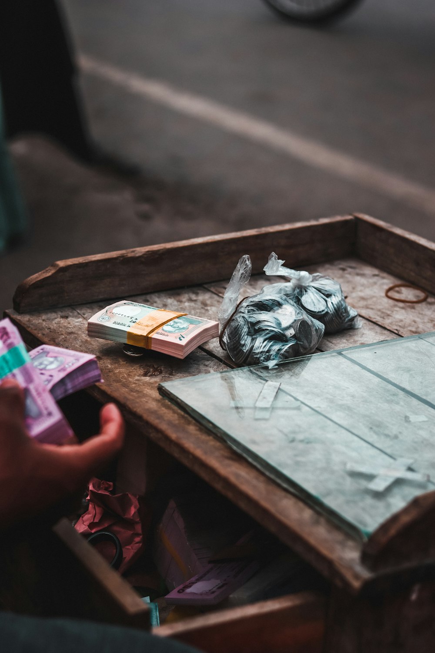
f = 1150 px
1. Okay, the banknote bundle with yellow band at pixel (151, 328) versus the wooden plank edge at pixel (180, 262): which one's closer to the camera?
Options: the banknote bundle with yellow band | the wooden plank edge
the banknote bundle with yellow band
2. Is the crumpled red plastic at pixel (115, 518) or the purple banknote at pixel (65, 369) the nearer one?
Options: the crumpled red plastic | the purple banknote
the purple banknote
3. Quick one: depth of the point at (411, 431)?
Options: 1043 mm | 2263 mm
1043 mm
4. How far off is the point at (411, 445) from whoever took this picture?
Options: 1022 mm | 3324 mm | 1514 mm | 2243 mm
1022 mm
